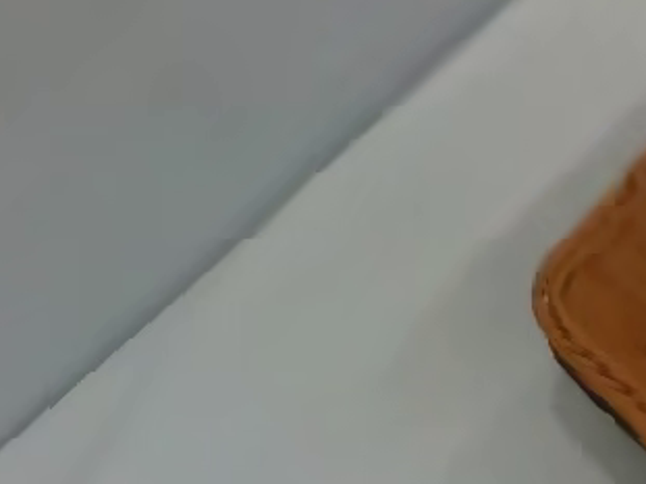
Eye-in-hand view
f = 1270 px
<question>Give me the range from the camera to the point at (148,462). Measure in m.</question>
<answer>0.813</answer>
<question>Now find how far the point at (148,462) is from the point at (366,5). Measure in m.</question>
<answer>0.323</answer>
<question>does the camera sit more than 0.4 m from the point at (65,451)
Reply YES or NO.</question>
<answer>YES.</answer>
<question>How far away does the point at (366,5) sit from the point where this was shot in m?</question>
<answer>0.821</answer>
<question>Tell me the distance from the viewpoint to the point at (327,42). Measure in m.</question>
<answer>0.819</answer>
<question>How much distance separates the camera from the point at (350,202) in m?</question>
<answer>0.852</answer>
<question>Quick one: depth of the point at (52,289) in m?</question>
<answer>0.810</answer>
